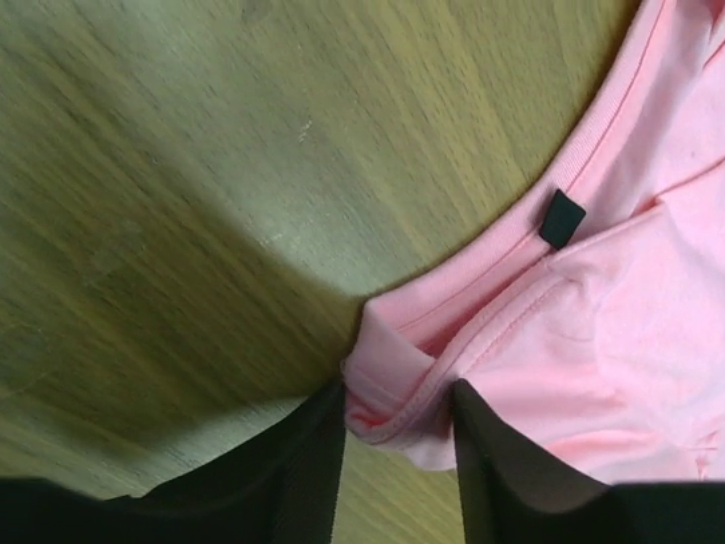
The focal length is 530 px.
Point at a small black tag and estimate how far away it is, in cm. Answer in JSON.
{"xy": [563, 218], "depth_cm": 16.9}
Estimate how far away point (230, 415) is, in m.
0.14
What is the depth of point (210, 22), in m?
0.10
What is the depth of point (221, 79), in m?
0.11
